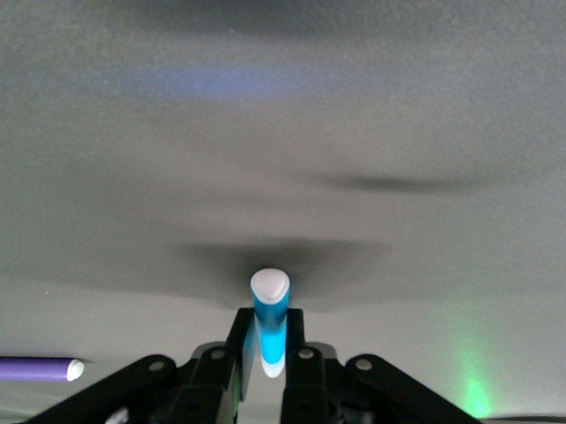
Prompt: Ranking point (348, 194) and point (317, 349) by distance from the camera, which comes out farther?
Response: point (317, 349)

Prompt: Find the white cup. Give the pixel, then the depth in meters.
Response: not in frame

